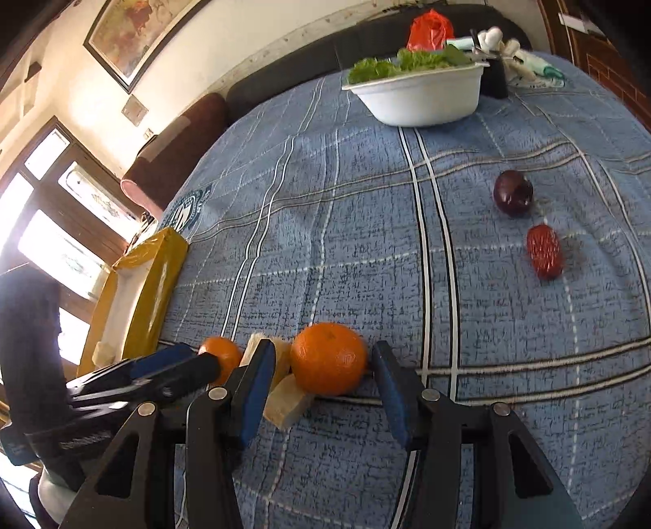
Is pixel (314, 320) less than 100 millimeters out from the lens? No
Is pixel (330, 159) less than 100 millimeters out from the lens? No
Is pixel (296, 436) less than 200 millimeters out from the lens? Yes
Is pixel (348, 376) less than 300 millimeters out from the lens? Yes
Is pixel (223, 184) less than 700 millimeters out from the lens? Yes
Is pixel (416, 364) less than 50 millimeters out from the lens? No
